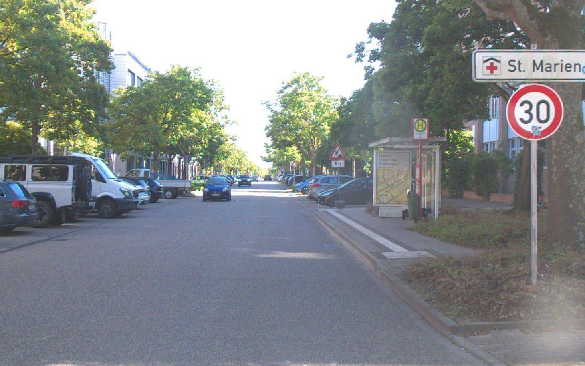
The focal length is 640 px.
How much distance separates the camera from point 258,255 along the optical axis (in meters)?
13.1

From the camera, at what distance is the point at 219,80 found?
73724 millimetres

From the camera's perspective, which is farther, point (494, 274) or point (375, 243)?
point (375, 243)

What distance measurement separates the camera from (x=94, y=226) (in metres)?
20.0

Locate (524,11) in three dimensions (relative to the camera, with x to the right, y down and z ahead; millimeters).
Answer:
(3212, -2260, 8960)

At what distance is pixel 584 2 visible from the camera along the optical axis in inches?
350

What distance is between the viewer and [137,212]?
27322mm

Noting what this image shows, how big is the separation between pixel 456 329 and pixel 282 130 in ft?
217

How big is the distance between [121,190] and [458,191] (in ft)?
78.1

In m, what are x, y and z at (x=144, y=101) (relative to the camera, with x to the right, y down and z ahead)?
(-11.00, -5.77, 47.63)

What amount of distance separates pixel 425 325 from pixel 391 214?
15582 mm

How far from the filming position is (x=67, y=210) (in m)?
19.4

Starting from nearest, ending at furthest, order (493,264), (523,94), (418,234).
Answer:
(523,94) → (493,264) → (418,234)

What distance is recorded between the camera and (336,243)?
15.9 m

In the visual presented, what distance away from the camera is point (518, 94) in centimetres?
712

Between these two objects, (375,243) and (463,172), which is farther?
(463,172)

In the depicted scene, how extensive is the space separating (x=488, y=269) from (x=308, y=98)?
57.7 m

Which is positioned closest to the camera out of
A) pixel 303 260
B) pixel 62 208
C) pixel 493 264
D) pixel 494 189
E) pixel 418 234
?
pixel 493 264

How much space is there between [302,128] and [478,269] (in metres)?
64.9

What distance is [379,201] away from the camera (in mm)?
22567

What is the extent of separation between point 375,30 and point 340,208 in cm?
882

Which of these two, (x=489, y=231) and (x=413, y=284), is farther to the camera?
(x=489, y=231)

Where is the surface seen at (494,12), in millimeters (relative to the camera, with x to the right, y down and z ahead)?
(3253, -2609, 10400)
